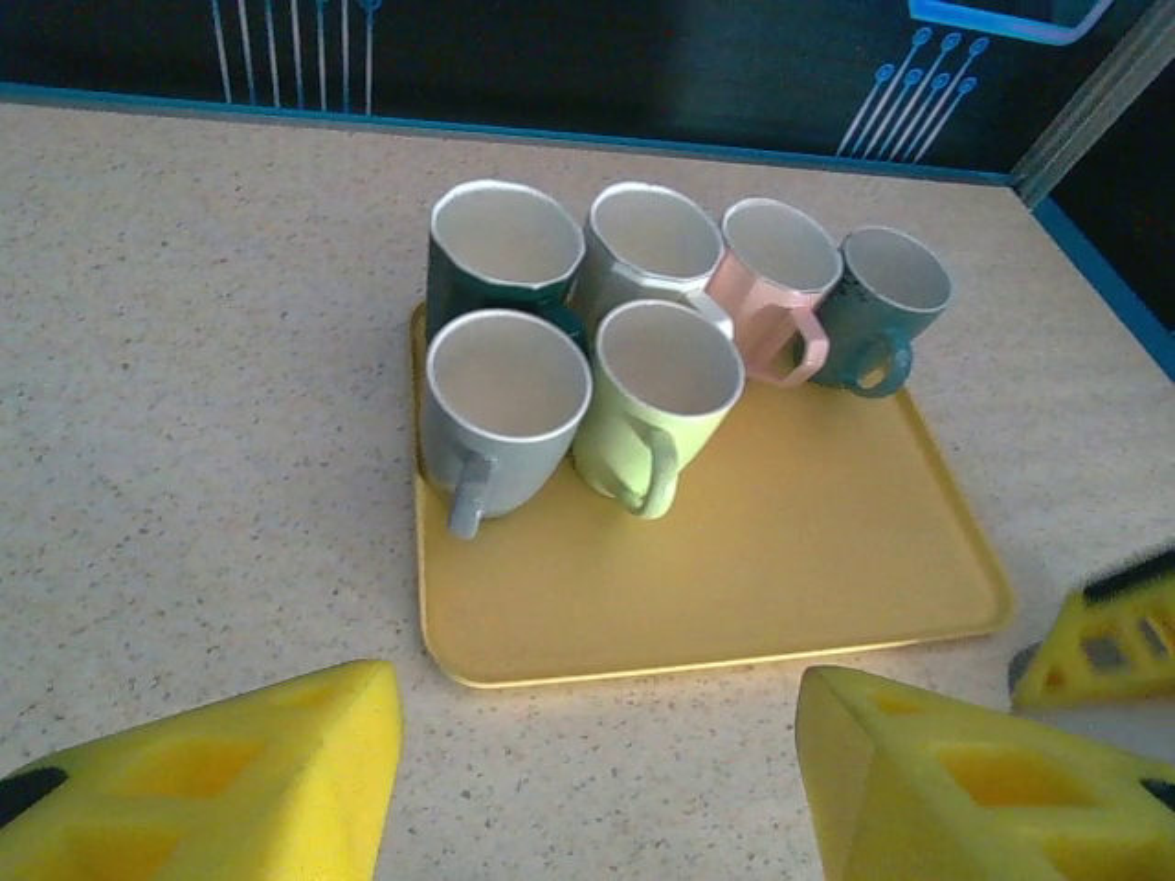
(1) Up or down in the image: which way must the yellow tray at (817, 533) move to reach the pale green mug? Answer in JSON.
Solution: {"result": "up"}
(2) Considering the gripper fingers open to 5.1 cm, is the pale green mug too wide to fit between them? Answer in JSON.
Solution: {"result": true}
